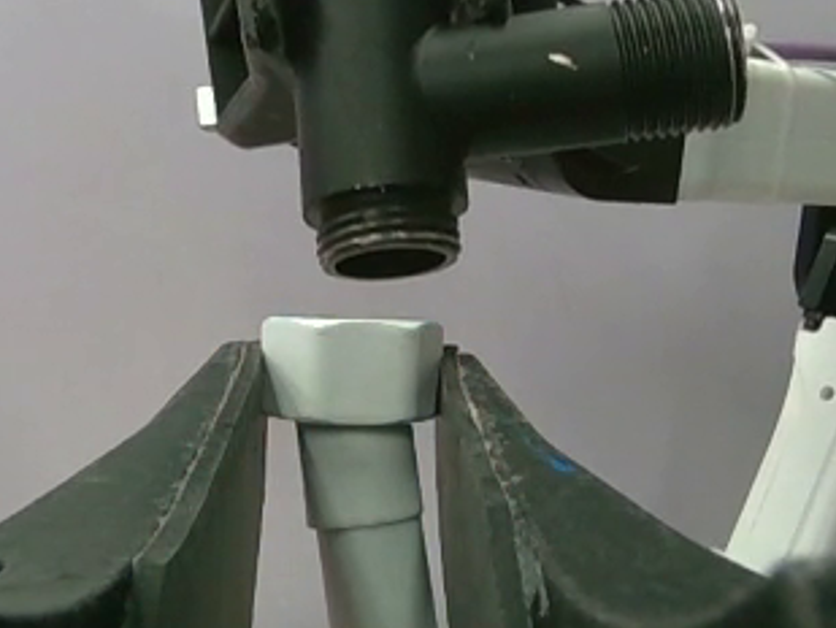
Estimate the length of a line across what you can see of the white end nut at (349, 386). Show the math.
Real size ~ 1.4 cm
Opposite edges: (348, 426), (351, 321)
Apparent size = sqrt((351 - 348)**2 + (426 - 321)**2) = 105 px
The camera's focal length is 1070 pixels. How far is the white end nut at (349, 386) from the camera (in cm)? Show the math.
Depth = focal length * real size / apparent size = 1070 * 1.4 / 105 = 14.3 cm
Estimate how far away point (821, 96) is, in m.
0.411
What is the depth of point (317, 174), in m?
0.146
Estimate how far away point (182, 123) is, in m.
0.712
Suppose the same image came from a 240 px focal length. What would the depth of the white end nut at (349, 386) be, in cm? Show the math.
Depth = focal length * real size / apparent size = 240 * 1.4 / 105 = 3.2 cm
